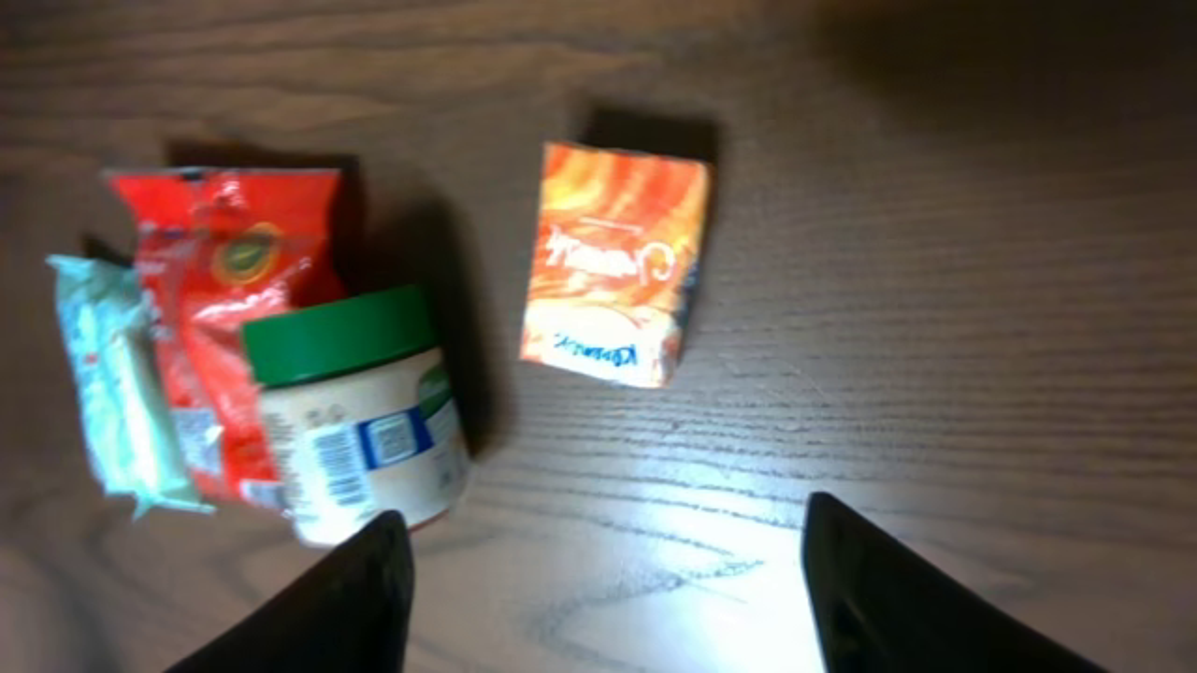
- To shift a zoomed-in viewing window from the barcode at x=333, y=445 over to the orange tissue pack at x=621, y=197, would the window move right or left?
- Right
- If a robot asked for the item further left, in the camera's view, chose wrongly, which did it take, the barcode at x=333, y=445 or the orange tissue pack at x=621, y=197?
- The orange tissue pack
